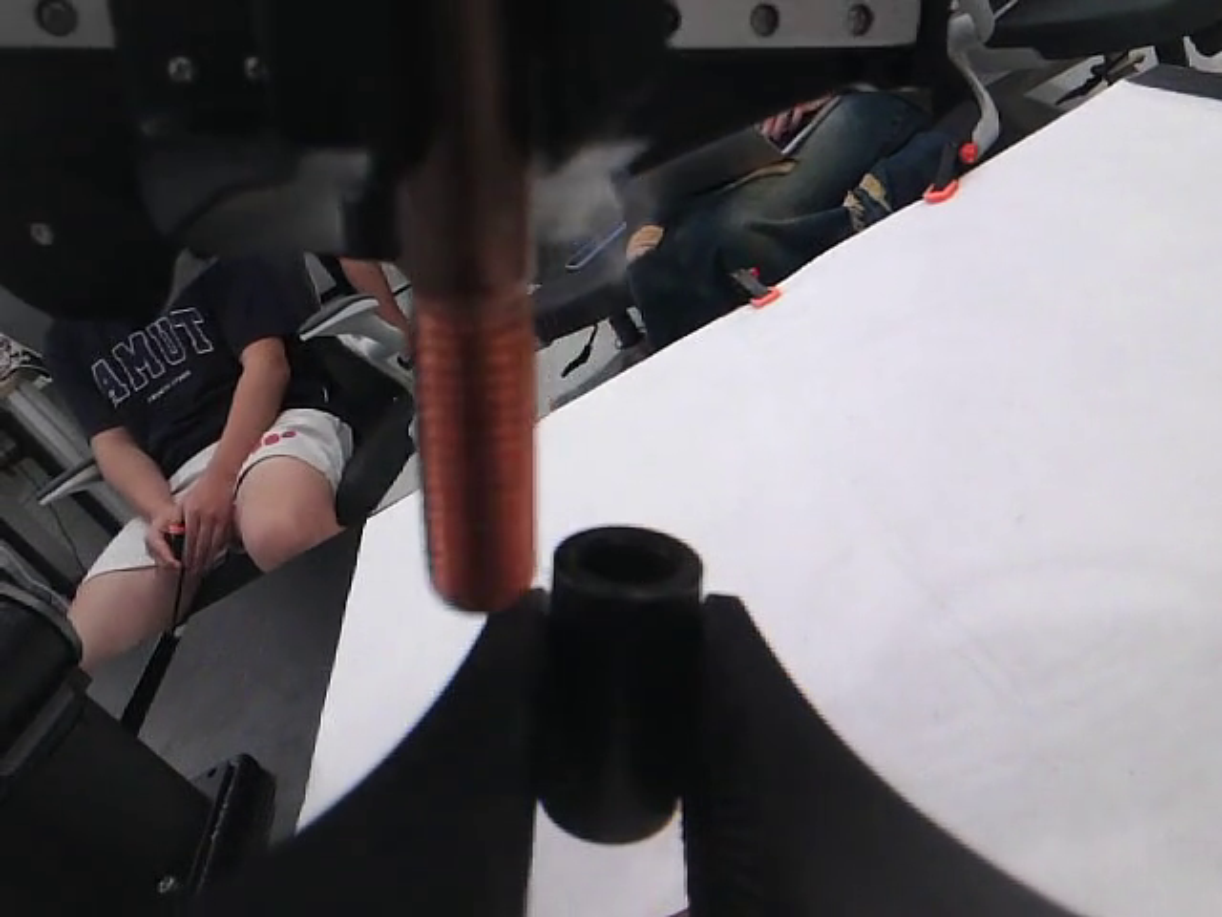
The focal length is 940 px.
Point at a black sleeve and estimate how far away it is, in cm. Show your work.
Location: (615, 677)
Edges: (597, 841), (643, 527)
Size in pixels = √((643 - 597)² + (841 - 527)²) = 317 px
Real size ≈ 3.8 cm
Depth = focal length × real size / size in pixels = 940 × 3.8 / 317 = 11.3 cm
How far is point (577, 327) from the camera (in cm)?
188.6
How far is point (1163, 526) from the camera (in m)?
0.325
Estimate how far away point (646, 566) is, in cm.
11.8
